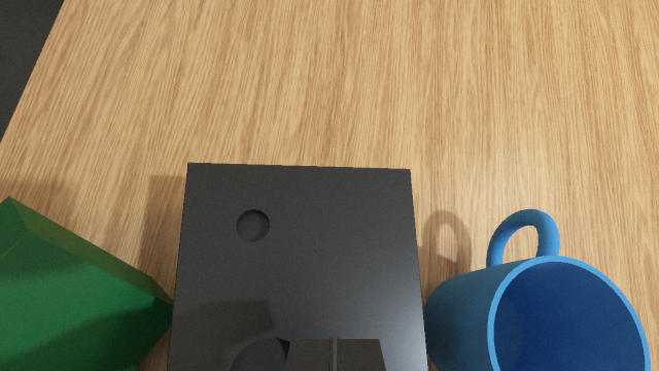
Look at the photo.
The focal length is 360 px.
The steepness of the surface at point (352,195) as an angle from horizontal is 0°.
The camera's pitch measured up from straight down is 19°.
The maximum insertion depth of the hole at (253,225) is 0.8 cm.
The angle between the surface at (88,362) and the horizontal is 54°.
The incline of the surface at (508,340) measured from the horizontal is 0°.
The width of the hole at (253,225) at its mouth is 1.6 cm.
